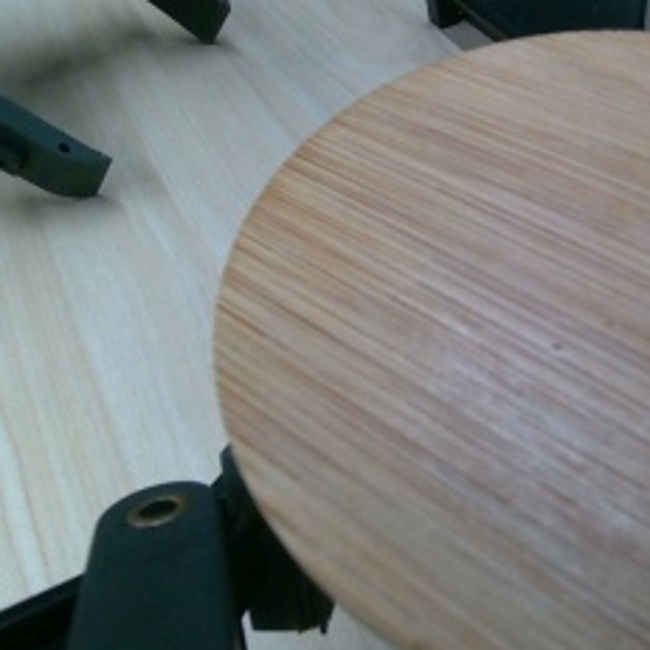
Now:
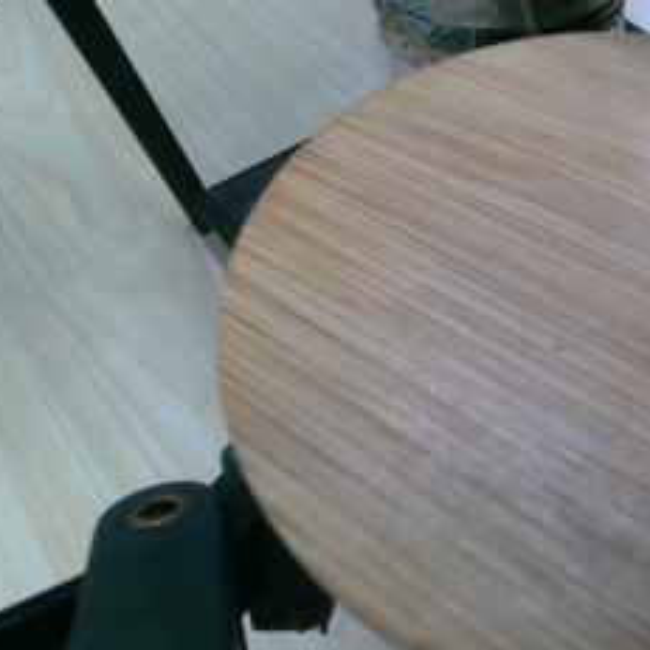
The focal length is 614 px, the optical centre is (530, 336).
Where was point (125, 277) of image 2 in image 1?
[380, 53]
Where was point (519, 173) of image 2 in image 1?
moved
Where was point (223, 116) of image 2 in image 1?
out of view
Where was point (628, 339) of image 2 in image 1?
moved
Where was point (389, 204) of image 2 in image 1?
moved
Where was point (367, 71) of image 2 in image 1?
out of view
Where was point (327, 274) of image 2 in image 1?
moved
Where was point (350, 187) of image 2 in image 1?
moved
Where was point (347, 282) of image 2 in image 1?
moved
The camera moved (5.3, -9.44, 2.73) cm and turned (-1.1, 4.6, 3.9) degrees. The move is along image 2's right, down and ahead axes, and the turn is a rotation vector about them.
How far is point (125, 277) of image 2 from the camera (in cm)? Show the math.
In image 1: (380, 53)
Lens distortion: small
Without the rotation = (380, 53) rotated by (1.1, -4.6, -3.9) degrees = (305, 44)
Shift in y = 44 - 277 = -233 px
Pixels from centre = 44 - 336 = -292 px
Depth = (focal length * move down - pixels from centre * move ahead) / shift = (614 * (-9.44) - (-292) * 2.73) / (-233) = (-5796.16 - (-797.16)) / (-233) = -4999 / (-233) = 21.5 cm
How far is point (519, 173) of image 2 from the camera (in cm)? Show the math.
In image 1: it moved, so can't triangulate
Depth ≈ 7.8 cm
